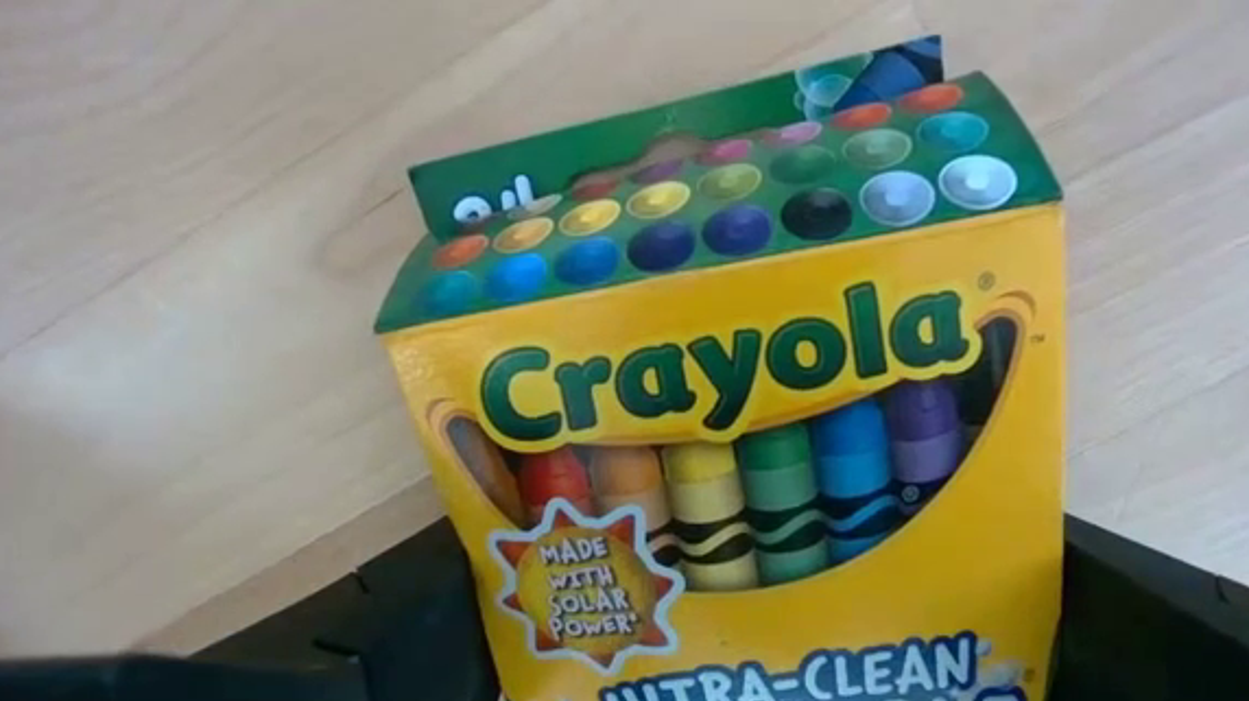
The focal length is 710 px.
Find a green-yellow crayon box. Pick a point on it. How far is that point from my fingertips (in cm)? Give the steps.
Where the fingertips would meet: at (748, 524), depth ≈ 11.0 cm
Green-yellow crayon box: at (723, 324), depth ≈ 6.9 cm
Ahead = object depth - fingertip depth = 6.9 - 11.0 = -4.1 cm
Right of the fingertips ≈ -0.6 cm
Down from the fingertips ≈ -2.6 cm
Distance = √(ahead² + right² + down²) = √((-4.1)² + (-0.6)² + (-2.6)²) = 4.9 cm
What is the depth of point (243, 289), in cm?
9.7
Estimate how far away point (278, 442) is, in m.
0.104
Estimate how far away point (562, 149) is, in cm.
8.8
